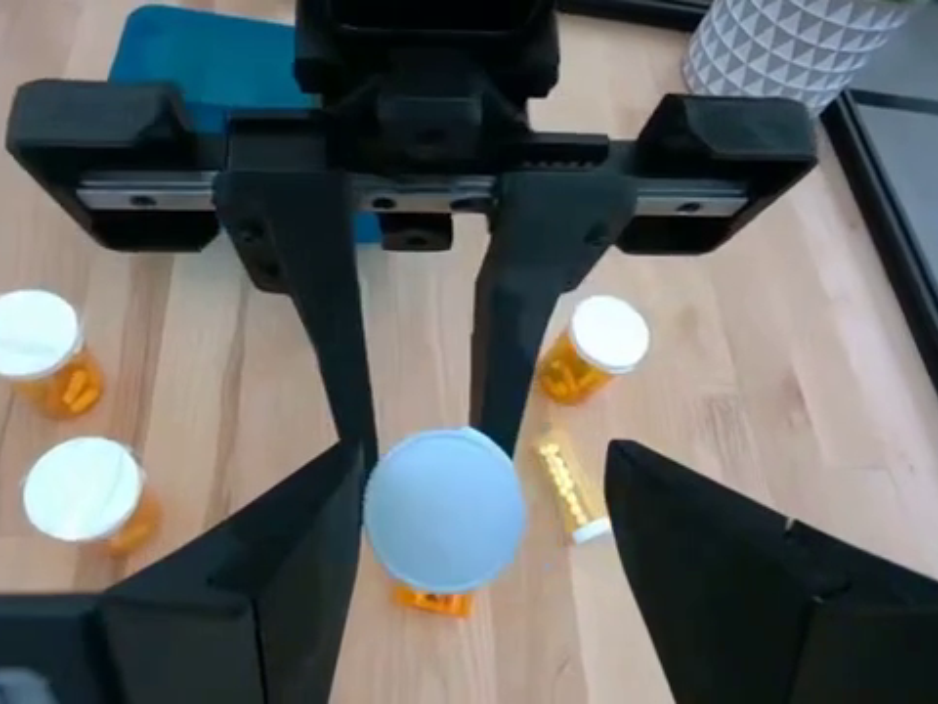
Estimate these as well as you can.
Prompt: Length of the straight line joining the bottle seen at (26, 343) and the pale round cap seen at (444, 497)?
(A) 82.6 cm
(B) 56.4 cm
(C) 38.5 cm
(D) 26.3 cm
Response: D

Prompt: Can you estimate how wide the white cap seen at (83, 482) actually is?
(A) 4.6 cm
(B) 2.6 cm
Response: A

Prompt: Looking at this photo, what's the depth of the white cap seen at (83, 482)?
(A) 14.2 cm
(B) 7.5 cm
(C) 26.7 cm
(D) 50.3 cm
Response: C

